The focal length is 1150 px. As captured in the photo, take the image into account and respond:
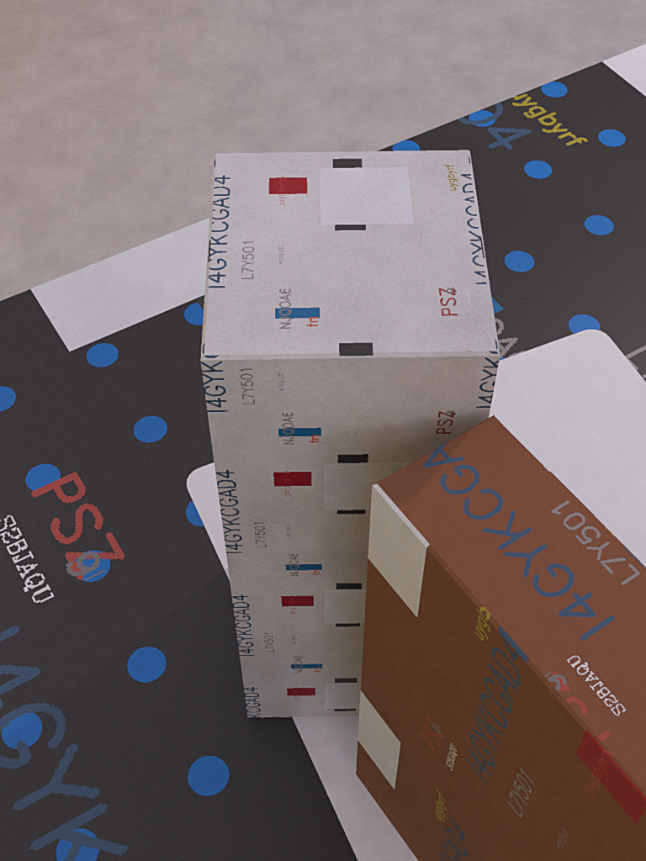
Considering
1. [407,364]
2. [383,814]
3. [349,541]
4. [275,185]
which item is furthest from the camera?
[383,814]

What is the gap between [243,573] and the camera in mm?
333

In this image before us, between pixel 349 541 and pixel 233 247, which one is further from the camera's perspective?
pixel 349 541

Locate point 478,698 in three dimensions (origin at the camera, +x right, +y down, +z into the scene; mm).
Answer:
(36, 62, 266)

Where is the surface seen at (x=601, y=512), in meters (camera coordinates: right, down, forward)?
(0.114, 0.034, 0.469)

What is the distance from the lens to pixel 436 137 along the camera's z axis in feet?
2.022

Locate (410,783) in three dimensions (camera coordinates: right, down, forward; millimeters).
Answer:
(26, 107, 349)

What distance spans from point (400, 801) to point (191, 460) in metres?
0.179

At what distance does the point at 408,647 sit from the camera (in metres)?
0.291

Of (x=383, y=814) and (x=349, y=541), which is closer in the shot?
(x=349, y=541)

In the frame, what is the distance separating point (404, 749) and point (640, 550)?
0.166m

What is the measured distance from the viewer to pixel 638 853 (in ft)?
0.756

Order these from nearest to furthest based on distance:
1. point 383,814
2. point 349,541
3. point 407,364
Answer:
point 407,364, point 349,541, point 383,814

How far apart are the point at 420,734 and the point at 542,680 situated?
9.3cm

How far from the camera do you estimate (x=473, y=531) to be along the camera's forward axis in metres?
0.252

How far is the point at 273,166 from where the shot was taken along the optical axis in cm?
29.8

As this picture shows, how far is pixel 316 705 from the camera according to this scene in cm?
40.7

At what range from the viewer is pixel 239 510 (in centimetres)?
30.7

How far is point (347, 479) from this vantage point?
0.973 feet

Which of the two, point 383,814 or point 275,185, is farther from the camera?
point 383,814

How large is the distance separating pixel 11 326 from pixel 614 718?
0.383 metres

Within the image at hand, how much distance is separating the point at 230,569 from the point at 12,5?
192.0 centimetres

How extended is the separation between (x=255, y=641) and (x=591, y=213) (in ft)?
1.043
